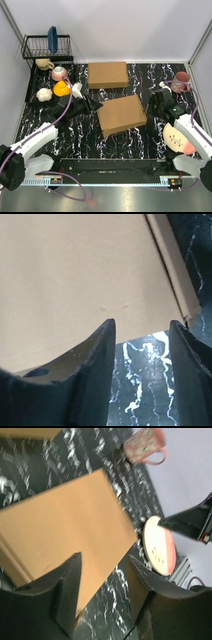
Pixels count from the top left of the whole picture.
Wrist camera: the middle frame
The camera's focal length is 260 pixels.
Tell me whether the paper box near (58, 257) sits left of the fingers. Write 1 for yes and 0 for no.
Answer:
1
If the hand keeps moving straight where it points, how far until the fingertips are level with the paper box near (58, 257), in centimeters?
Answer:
10.1
